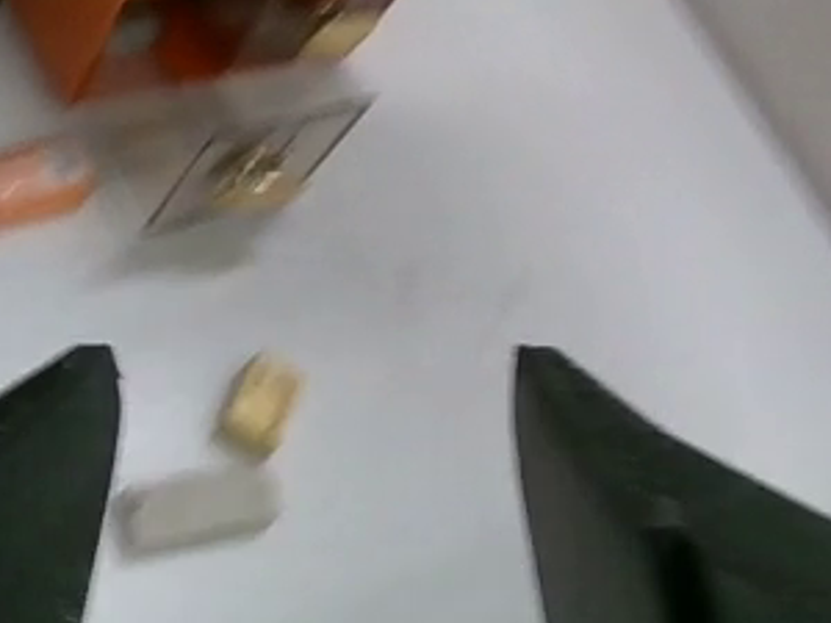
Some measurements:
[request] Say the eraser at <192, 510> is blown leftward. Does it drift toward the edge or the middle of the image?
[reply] The edge.
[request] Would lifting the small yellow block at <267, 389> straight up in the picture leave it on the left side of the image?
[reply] Yes.
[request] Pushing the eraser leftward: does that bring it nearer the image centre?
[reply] No.
